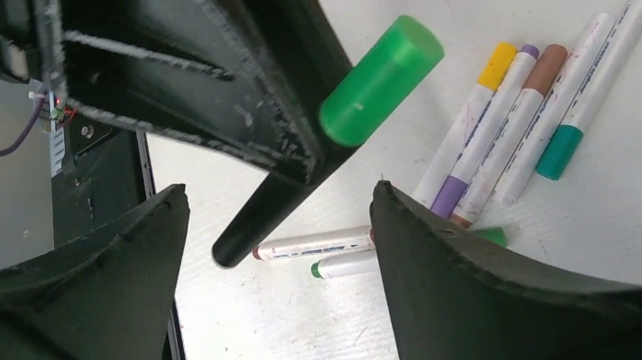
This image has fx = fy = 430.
Query: From the camera's view, which way, left or right, would the white marker at (x=518, y=171) need to slide to meet the gripper?
Result: left
Query: With pixel columns counted from the left edge, is the white marker at (x=518, y=171)'s column minus the centre column negative or positive?
Result: positive
Query: If an ultrasonic sensor beside the lens pinged both, which echo would return first: the green-capped marker at (x=406, y=54) or the white marker at (x=518, y=171)?
Result: the green-capped marker
Query: If you rotated this photo by 180 degrees, would the green-capped marker at (x=406, y=54) be the higher of the two, compared with the white marker at (x=518, y=171)?
Result: no
